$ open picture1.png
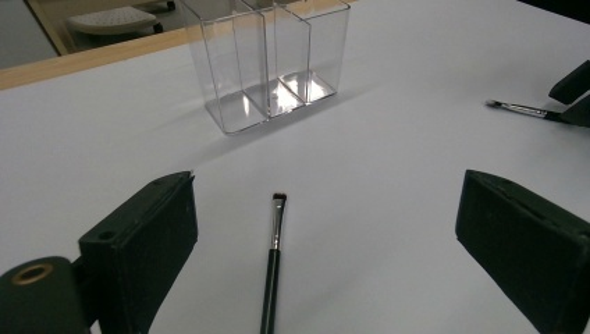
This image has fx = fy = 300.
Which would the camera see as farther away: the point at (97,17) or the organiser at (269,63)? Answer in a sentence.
From the camera's viewpoint, the farther of the point at (97,17) and the organiser at (269,63) is the point at (97,17).
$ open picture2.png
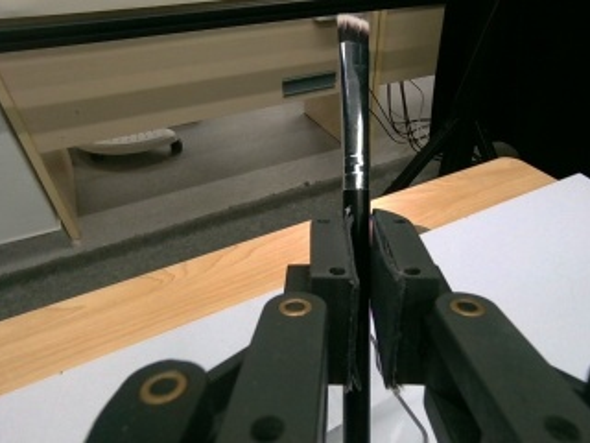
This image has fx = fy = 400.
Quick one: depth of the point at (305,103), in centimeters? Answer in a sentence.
The range from the camera to the point at (305,103) is 218.6 cm.
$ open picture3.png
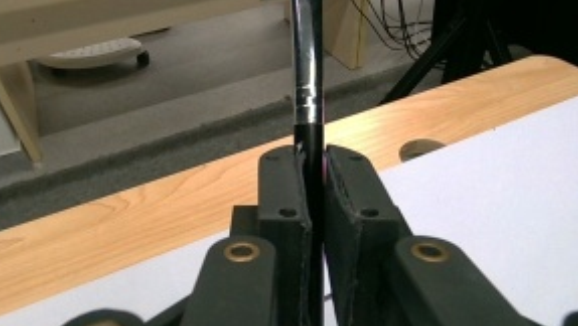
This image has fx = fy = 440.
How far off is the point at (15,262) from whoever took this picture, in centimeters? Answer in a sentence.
The camera sees the point at (15,262) at a depth of 30.8 cm.
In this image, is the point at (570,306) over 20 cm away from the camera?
Yes
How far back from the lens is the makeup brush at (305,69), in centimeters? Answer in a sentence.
The z-distance from the camera to the makeup brush at (305,69) is 9.1 cm.
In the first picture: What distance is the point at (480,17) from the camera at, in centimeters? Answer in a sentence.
Measured from the camera, the point at (480,17) is 45.5 cm away.
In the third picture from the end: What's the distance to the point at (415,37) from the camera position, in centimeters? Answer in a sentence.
The estimated depth of the point at (415,37) from the camera is 40.7 cm.
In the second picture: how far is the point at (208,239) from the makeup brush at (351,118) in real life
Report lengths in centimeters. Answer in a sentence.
Going straight from the makeup brush at (351,118) to the point at (208,239) covers 134.4 cm.
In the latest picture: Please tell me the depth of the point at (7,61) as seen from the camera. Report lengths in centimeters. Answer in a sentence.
Measured from the camera, the point at (7,61) is 113.6 cm away.
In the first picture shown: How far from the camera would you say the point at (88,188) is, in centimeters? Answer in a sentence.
Seen from the camera, the point at (88,188) lies at a depth of 22.9 cm.
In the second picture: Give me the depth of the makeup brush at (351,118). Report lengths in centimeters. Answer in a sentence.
Judging by eye, the makeup brush at (351,118) is 9.2 cm from the camera.
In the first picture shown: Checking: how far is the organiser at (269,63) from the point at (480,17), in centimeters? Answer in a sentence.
A straight line from the organiser at (269,63) to the point at (480,17) would be 39.7 cm long.
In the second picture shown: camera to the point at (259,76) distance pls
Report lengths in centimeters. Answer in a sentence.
The distance from the camera to the point at (259,76) is 137.3 cm.
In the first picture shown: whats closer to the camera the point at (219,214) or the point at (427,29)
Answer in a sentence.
Measured from the camera, the closer of the point at (219,214) and the point at (427,29) is the point at (219,214).
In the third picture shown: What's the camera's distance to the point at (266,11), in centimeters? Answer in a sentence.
The range from the camera to the point at (266,11) is 217.9 cm.
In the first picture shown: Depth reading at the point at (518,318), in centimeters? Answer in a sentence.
Relative to the camera, the point at (518,318) sits at a depth of 17.2 cm.
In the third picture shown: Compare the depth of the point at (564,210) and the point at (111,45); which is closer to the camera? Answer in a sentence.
Between the point at (564,210) and the point at (111,45), the lens is nearest to the point at (564,210).
